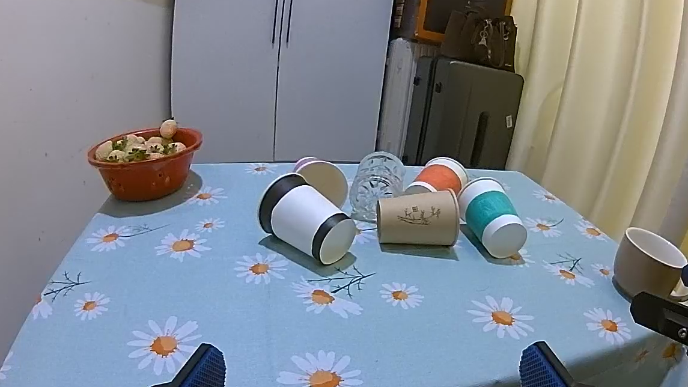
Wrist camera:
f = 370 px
Which horizontal direction in the frame leads the black-banded white cup at x=298, y=214 to the teal-banded cup at x=488, y=212?
Right

Can you confirm whether the teal-banded cup at x=488, y=212 is wider than 3 cm? (Y/N)
Y

What should the robot do to move the teal-banded cup at x=488, y=212 to where the beige mug at x=648, y=263 is? Give the distances along the camera's left/right, up/down and forward/back.
18.8 cm right, then 6.2 cm down, then 8.2 cm back

Would the black-banded white cup at x=298, y=214 be narrow enough to fit between fingers spread 14 cm apart? (Y/N)
Y

